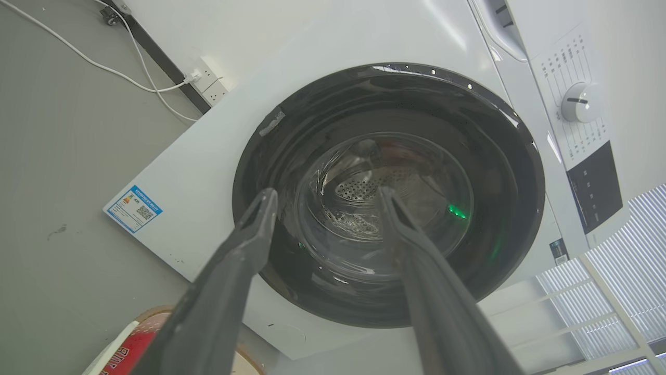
Operator: How far from the camera would you say the point at (x=364, y=85) is (cm)? No need to be exact. Just the number.
Robot: 34
Operator: is the point at (x=430, y=90) nearer to camera compared to the point at (x=88, y=295)
(Y/N)
Robot: Y.
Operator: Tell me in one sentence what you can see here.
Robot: My two dark gripper fingers are in front of a white front-loading washing machine with a closed round dark-rimmed door, next to a grey floor and a wall with a plugged-in white cable.
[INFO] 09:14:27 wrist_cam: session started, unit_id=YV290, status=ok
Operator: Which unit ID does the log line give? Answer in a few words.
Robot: Unit ID YV290
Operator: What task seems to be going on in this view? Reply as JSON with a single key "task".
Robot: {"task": "reaching toward the door of a washing machine, possibly to do laundry"}
Operator: what is distance of the point at (x=340, y=317) to the camera
Report lengths in cm. No need to be exact. Just the number.
Robot: 53
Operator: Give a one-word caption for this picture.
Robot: Laundry
Operator: How far is it from the point at (x=150, y=318) over to the point at (x=217, y=207) (cm)? No need to be exact. Just the number.
Robot: 21
